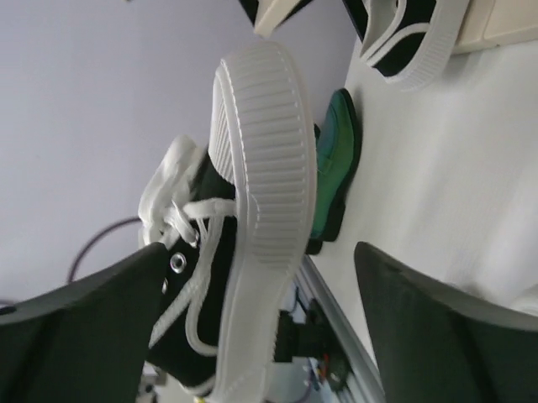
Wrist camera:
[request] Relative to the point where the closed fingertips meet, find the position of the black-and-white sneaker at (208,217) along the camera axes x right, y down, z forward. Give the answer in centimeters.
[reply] (-2.6, -1.3, 1.2)
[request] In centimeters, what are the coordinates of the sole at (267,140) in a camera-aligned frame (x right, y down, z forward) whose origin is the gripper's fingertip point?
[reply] (0.3, -4.6, -1.7)
